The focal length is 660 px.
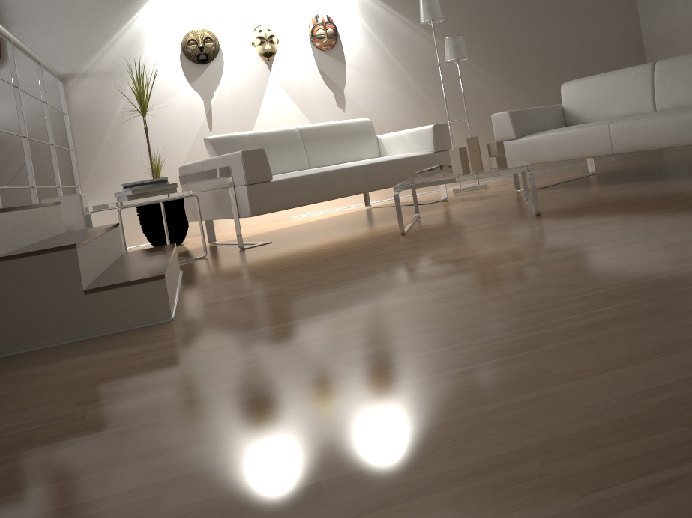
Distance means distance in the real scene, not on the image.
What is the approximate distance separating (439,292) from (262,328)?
20.2 inches

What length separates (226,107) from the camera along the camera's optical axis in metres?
5.54

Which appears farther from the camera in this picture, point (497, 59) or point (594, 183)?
point (497, 59)

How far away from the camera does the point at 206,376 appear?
152 cm

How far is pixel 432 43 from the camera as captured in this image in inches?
232

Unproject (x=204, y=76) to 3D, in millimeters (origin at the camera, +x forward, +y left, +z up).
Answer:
(5475, 1217, 1554)

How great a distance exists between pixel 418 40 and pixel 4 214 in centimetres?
444

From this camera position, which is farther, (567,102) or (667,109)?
(567,102)

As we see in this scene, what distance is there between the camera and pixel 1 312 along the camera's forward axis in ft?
6.86

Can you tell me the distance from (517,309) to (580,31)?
5.51 metres

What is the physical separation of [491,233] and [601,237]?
23.7 inches

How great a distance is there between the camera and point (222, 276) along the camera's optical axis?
299 cm

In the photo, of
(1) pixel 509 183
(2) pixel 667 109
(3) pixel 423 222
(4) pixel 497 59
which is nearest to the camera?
(3) pixel 423 222

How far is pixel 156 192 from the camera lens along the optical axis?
3.75 meters

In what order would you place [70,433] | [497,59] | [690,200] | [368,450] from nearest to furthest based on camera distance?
[368,450]
[70,433]
[690,200]
[497,59]

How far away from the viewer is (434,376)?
1.26m

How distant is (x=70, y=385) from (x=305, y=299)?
76cm

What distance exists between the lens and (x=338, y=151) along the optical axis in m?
4.94

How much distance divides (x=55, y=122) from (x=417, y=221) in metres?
3.24

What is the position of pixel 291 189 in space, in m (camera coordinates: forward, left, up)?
(3.96, 0.33, 0.42)

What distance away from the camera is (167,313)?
2.20 m

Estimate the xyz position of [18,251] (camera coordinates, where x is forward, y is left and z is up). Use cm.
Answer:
(223, 109, 3)
